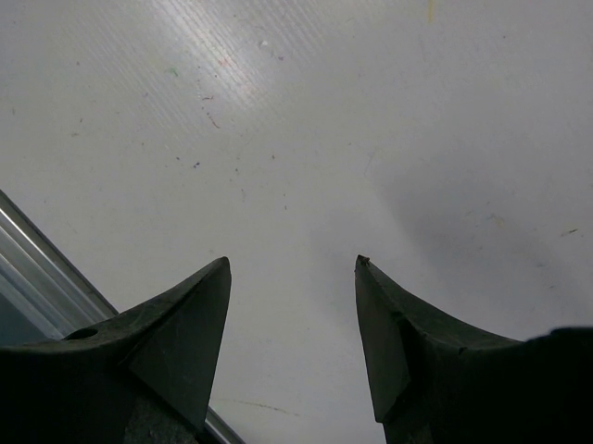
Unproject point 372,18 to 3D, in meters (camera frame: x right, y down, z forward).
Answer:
(0.042, -0.123, 0.221)

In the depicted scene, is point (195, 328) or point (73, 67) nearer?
point (195, 328)

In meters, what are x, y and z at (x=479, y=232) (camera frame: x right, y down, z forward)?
(0.124, 0.009, 0.257)

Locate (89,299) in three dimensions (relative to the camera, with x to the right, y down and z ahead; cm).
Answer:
(-21.7, 8.0, 36.4)

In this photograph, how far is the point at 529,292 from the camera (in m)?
0.27

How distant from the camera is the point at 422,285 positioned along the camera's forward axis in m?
0.28

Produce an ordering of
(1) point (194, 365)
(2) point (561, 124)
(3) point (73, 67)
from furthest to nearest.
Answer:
(3) point (73, 67) → (2) point (561, 124) → (1) point (194, 365)

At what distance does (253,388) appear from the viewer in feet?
1.19

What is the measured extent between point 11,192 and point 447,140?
1.244ft

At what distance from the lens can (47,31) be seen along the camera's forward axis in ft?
0.88

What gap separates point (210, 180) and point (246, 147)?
0.04 meters

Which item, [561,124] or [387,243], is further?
[387,243]

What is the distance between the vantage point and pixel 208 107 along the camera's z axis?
26.4 cm

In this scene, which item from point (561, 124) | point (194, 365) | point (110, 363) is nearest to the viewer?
point (110, 363)

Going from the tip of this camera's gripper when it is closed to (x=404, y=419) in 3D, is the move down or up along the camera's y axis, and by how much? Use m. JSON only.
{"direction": "down", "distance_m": 0.024}

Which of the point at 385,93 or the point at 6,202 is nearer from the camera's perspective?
the point at 385,93

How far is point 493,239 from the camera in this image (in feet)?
0.84

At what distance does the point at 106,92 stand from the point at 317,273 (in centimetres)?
21.6

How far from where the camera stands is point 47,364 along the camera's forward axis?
4.6cm

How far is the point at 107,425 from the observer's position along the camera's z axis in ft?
0.21

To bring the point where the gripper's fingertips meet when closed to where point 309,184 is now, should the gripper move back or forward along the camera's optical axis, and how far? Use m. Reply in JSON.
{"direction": "forward", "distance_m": 0.121}

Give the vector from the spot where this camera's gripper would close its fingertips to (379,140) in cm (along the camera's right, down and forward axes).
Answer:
(5.7, -7.3, 9.8)

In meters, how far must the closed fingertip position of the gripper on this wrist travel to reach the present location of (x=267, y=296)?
0.18

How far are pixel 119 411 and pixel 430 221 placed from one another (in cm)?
23.5

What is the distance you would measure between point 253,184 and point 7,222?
0.26 metres

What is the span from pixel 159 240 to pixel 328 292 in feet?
0.50

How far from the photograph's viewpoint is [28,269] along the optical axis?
36.3cm
